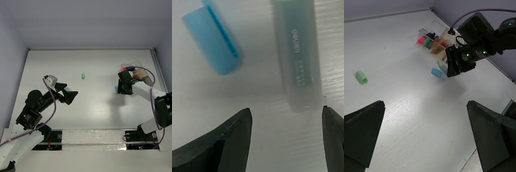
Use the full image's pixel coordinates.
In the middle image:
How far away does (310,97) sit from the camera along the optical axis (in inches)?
6.85

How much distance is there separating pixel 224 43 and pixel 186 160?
0.277 ft

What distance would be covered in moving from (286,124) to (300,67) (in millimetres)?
47

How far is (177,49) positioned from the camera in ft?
0.552

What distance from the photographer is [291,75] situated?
168 millimetres

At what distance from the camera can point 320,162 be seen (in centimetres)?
19.5

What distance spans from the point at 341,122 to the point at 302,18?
0.230 ft

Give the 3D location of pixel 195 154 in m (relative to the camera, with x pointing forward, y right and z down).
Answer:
(0.085, -0.020, 0.022)

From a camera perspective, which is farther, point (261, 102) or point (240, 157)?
point (261, 102)

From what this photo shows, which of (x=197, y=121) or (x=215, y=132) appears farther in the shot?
(x=197, y=121)

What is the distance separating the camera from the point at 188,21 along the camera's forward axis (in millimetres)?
142

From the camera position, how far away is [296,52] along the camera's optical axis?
0.524 ft

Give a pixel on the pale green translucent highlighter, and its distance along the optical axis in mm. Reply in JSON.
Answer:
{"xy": [295, 42], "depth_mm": 157}

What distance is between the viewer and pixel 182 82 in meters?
0.177

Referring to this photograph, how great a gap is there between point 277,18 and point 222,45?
0.123 ft

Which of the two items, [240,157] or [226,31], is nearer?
[240,157]

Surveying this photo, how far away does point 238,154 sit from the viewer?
12.0cm

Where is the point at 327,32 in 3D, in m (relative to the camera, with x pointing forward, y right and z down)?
(0.156, 0.045, -0.035)
